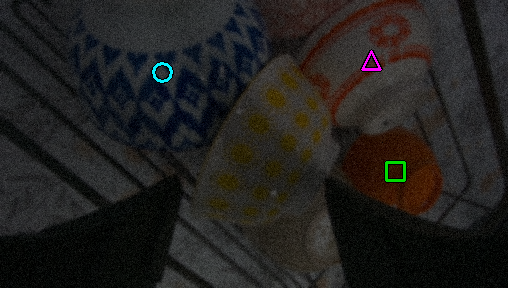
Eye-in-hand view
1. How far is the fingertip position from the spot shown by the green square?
Around 170 millimetres to the spot shown by the green square.
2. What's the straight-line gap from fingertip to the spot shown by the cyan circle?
75 millimetres.
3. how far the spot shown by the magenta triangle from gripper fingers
About 105 millimetres.
